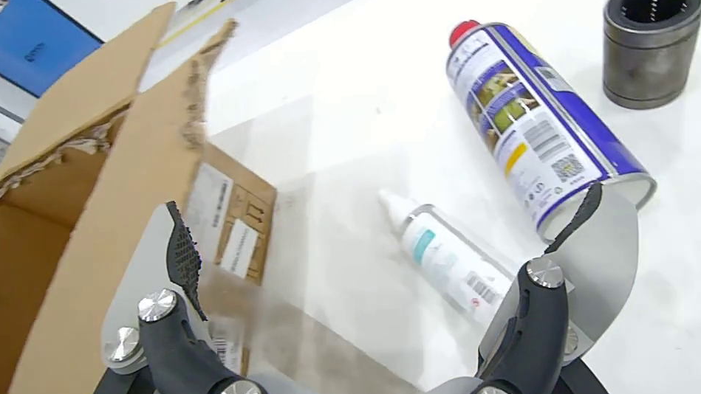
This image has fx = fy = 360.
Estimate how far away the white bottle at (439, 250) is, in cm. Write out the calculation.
True span ≈ 3.7 cm
Edges: (422, 274), (456, 228)
Span in the image = √((456 − 422)² + (274 − 228)²) = 57 px
Distance = focal length × true span / span in the image = 360 × 3.7 / 57 = 23.4 cm
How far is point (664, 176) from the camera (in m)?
0.216
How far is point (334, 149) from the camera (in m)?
0.373
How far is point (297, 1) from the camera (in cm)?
229.7
